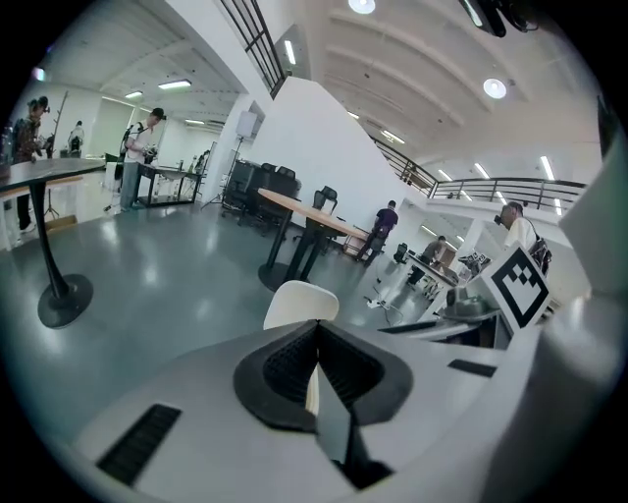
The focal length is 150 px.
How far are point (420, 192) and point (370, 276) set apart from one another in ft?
14.37

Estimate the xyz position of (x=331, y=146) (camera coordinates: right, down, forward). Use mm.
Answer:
(371, -2305, 2865)

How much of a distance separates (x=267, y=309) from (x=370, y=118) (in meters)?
8.36

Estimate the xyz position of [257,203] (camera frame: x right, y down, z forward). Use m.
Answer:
(-0.922, -0.767, 2.254)

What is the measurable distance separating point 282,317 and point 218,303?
0.75 meters

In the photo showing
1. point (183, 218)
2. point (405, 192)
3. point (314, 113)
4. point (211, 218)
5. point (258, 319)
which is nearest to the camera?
point (258, 319)

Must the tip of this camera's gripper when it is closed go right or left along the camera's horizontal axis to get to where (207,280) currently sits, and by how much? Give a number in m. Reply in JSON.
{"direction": "left", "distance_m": 0.830}

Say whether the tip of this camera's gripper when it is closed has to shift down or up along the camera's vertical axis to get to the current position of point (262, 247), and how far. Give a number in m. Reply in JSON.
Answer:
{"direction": "up", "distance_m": 0.106}

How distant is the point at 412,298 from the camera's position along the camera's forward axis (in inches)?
97.56

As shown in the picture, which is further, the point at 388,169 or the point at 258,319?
the point at 388,169

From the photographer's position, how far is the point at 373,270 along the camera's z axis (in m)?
3.06

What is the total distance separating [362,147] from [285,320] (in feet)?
12.22

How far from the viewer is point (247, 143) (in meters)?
4.54

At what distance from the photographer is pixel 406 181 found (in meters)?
4.50

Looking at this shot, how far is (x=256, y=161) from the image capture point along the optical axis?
9.902ft

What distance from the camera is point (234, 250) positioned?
5.024 ft

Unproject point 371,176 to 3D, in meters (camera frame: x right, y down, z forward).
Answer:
(1.312, -1.723, 3.073)

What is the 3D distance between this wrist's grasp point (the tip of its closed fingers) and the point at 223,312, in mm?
990

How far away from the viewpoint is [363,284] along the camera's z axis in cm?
218.7

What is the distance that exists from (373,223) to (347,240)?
2.520 ft

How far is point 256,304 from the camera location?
3.359 feet

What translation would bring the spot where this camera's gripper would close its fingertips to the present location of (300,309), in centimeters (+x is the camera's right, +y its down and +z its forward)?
(-4.5, 10.9, 28.0)

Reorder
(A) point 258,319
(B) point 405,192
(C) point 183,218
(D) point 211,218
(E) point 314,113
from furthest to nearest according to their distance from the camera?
(B) point 405,192 → (E) point 314,113 → (D) point 211,218 → (C) point 183,218 → (A) point 258,319

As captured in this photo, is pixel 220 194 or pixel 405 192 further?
pixel 405 192

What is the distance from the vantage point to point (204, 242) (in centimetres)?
139.6

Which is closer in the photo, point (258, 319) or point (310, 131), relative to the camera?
point (258, 319)

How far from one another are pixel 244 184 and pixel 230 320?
2.53 m
